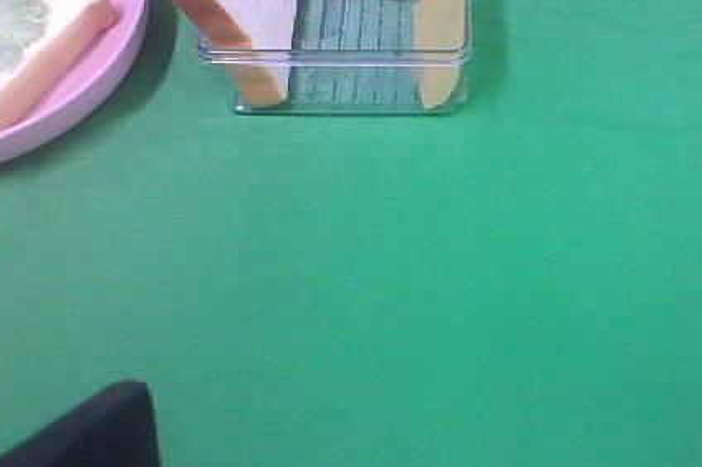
Counting only the direction the gripper points, the plate at (x=111, y=50) is ahead of the jaw tips by 34.4 centimetres.
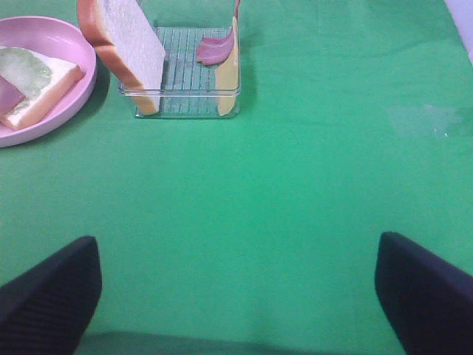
Counting only the direction the gripper points, the plate at (x=72, y=91) is ahead of the jaw tips by 34.4 centimetres.
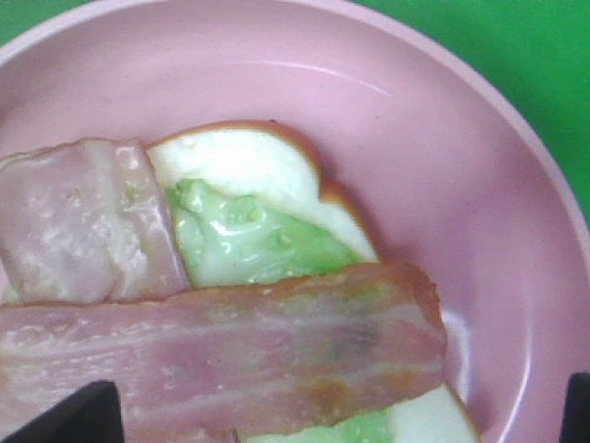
Counting only the direction the gripper points, the white bread slice at (x=256, y=157) is ahead of the jaw tips by 6.4 centimetres.
